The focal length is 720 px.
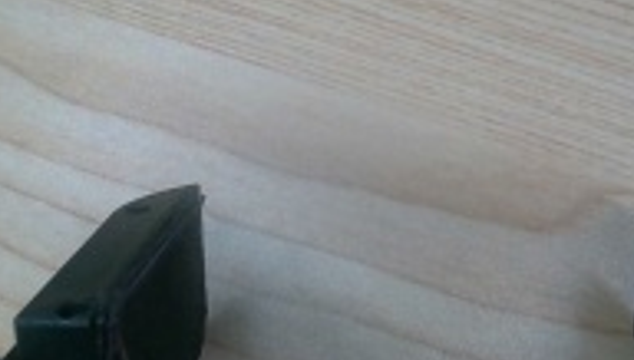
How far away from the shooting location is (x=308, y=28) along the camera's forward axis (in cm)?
14.1

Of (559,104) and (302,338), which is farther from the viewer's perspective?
(559,104)

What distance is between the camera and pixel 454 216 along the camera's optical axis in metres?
0.118

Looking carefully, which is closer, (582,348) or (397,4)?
(582,348)

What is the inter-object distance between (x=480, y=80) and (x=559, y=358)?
53 millimetres

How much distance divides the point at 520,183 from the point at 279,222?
0.041 metres

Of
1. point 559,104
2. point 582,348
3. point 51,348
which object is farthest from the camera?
point 559,104

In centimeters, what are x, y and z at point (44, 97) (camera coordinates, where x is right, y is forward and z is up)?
(-5.0, 13.4, 1.5)

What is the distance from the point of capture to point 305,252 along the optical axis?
4.55 inches

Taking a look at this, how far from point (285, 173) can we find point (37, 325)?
0.064 metres

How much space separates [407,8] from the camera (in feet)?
0.467

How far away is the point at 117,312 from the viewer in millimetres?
67

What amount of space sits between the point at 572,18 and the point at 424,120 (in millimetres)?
39

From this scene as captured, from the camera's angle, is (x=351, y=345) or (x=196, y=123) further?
(x=196, y=123)

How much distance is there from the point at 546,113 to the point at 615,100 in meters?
0.013

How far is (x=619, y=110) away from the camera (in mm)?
128

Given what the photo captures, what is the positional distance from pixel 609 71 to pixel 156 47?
0.086 metres

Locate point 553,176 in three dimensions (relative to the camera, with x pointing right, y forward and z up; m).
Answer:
(0.041, 0.121, 0.001)

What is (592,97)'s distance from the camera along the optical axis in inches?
5.10

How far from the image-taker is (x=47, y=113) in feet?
0.434

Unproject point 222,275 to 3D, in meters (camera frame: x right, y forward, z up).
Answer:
(-0.015, 0.114, -0.015)

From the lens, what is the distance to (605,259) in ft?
0.370

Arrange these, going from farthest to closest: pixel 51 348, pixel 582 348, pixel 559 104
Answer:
pixel 559 104 > pixel 582 348 > pixel 51 348
